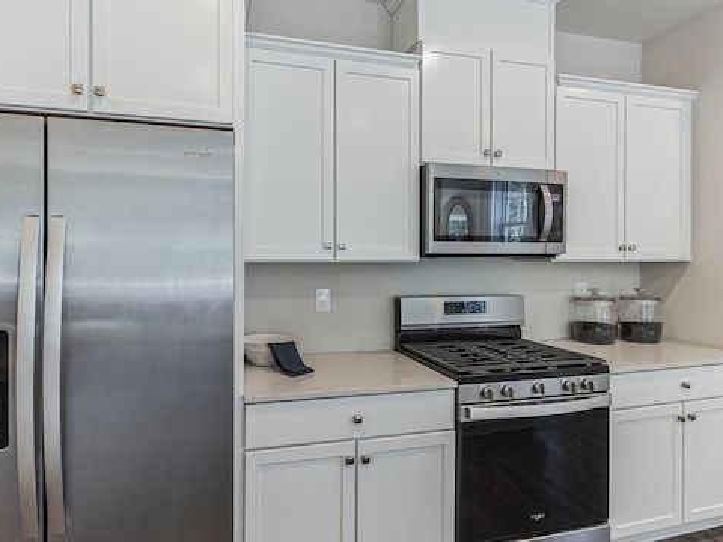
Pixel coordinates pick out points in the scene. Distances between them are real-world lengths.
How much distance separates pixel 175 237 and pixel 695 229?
111 inches

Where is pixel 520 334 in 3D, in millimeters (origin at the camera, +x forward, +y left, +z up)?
(2815, -863, -350)

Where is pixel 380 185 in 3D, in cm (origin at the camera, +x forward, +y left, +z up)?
(227, -8, 38)

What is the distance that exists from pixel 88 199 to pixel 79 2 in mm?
652

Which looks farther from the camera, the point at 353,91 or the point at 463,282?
the point at 463,282

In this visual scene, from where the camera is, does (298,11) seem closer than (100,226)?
No

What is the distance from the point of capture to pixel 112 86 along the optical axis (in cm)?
158

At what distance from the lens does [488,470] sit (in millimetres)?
1983

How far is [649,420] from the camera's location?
239cm

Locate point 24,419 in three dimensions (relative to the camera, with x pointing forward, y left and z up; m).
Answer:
(1.35, 0.95, -0.42)

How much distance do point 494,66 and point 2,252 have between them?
2168 millimetres

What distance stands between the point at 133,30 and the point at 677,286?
310 centimetres

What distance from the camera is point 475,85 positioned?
7.89 ft

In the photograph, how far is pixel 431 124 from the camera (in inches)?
92.3

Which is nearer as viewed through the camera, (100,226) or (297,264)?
(100,226)

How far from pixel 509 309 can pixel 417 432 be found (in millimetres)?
1128

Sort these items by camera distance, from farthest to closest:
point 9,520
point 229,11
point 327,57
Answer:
1. point 327,57
2. point 229,11
3. point 9,520

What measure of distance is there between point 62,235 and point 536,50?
2275 millimetres

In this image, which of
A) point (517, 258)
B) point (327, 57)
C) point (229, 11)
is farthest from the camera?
point (517, 258)

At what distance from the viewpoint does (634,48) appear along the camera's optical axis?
3.26 m

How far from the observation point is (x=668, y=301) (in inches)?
123

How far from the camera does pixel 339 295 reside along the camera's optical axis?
8.36 ft

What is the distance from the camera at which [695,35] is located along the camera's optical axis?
2.95 meters
